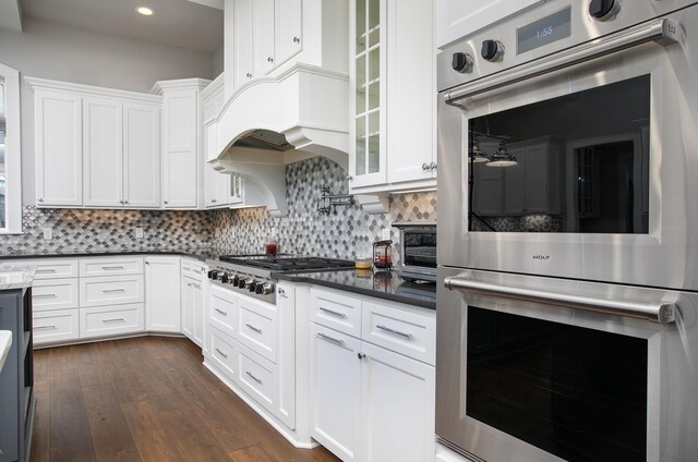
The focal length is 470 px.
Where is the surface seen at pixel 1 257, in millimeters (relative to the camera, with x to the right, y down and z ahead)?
(-3203, 246, 4309)

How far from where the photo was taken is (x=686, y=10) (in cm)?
89

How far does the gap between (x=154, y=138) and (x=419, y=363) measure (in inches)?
173

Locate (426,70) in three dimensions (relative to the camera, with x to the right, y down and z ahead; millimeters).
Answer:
(359, -740, 2148)

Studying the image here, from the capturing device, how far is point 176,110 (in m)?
5.03

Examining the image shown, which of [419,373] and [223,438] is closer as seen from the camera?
[419,373]

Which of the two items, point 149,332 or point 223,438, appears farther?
point 149,332

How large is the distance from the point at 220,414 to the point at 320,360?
3.17 feet

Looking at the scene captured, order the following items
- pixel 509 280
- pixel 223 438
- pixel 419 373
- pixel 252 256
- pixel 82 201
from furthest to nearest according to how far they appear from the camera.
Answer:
pixel 82 201
pixel 252 256
pixel 223 438
pixel 419 373
pixel 509 280

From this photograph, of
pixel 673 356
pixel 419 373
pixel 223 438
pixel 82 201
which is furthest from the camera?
pixel 82 201

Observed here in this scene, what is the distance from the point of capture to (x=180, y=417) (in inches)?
112

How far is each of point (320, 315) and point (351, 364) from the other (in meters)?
0.35

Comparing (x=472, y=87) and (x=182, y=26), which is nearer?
(x=472, y=87)

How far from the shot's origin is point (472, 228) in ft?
4.33

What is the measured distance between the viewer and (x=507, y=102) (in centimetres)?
123

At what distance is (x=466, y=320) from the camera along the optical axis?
1.36 meters

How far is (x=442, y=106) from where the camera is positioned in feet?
4.59

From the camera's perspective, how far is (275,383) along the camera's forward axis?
2.65m

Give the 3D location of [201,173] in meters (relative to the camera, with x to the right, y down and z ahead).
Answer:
(-1.60, -0.62, 5.07)

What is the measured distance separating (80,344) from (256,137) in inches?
112

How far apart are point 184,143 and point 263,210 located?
4.37ft

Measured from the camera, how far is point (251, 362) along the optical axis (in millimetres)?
2969

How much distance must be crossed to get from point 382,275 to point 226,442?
4.07 ft
